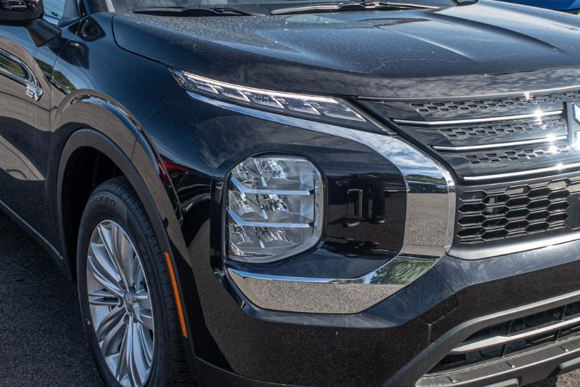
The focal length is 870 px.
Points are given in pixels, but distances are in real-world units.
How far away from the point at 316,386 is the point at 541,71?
116cm

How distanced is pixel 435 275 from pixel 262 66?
77 centimetres

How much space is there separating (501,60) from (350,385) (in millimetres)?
1082

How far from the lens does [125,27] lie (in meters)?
2.96

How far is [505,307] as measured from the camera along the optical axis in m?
2.41

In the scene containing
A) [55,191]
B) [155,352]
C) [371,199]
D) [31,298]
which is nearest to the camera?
[371,199]

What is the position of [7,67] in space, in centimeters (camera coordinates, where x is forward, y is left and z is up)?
(374, 121, 54)

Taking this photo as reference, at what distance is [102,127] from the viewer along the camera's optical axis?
287cm

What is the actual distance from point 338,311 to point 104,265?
1.05 metres

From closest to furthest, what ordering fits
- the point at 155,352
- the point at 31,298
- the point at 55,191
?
1. the point at 155,352
2. the point at 55,191
3. the point at 31,298

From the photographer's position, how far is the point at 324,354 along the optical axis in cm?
239

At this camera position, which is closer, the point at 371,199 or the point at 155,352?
the point at 371,199

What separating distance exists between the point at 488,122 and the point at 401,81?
274 mm

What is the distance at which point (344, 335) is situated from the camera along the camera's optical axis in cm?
236

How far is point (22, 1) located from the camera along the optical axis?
3292mm

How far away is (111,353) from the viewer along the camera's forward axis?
3110 millimetres

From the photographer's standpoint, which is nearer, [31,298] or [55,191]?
[55,191]

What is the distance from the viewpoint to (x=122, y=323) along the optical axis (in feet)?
9.97

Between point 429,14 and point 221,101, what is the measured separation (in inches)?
52.6

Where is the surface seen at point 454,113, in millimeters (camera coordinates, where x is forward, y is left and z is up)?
(2429, -464, 226)

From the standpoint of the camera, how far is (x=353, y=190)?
2.34 m

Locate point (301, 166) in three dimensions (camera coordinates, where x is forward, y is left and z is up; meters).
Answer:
(2.36, -0.03, 0.07)

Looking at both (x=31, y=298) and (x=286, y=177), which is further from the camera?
(x=31, y=298)
